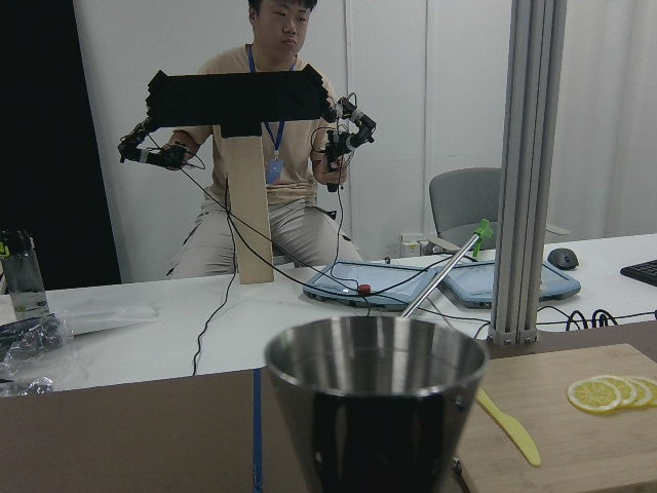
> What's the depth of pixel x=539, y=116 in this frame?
63.7 centimeters
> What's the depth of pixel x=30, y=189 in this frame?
221.3 centimeters
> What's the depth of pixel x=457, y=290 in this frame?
113.2 centimeters
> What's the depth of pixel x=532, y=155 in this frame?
64.9 centimeters
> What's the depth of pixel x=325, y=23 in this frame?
235.8 centimeters
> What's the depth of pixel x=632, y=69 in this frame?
230.1 centimeters
